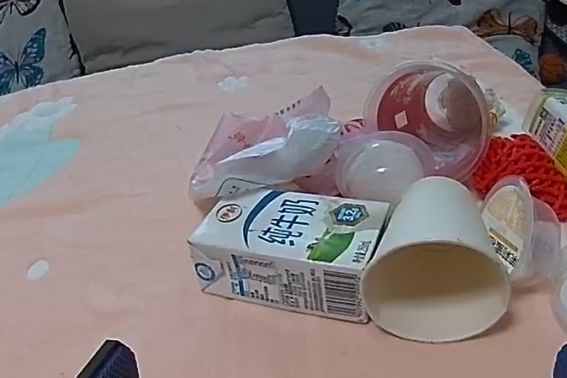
Question: Which side, left or right, should the arm veer to avoid clipping the paper cup located at [440, 275]? Answer in JSON.
Answer: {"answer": "left"}

Question: To crop the red plastic cup located at [431, 115] out of the photo while keeping the paper cup located at [440, 275], which edge should you trim from: top or bottom? Answer in JSON.
Answer: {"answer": "top"}

Question: Should the camera swing left or right to bring the red plastic cup located at [431, 115] toward the centre of the view? Answer in JSON.
Answer: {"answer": "right"}

